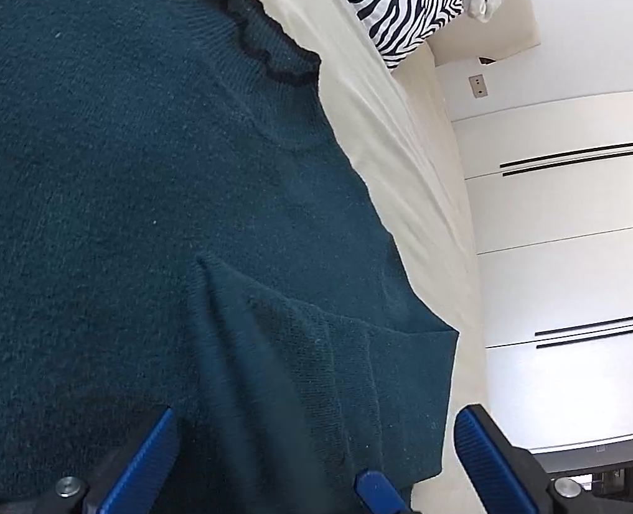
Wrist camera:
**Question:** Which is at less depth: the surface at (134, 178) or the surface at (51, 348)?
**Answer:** the surface at (51, 348)

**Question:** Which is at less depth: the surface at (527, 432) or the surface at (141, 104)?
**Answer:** the surface at (141, 104)

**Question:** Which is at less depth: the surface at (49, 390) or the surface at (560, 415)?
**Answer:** the surface at (49, 390)

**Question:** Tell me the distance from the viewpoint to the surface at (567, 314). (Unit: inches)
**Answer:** about 58.7 in

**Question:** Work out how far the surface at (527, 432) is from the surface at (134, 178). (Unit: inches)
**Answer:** about 71.2 in

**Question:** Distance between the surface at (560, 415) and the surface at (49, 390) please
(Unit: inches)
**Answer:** about 72.0 in

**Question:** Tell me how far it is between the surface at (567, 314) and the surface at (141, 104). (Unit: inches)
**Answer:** about 73.5 in

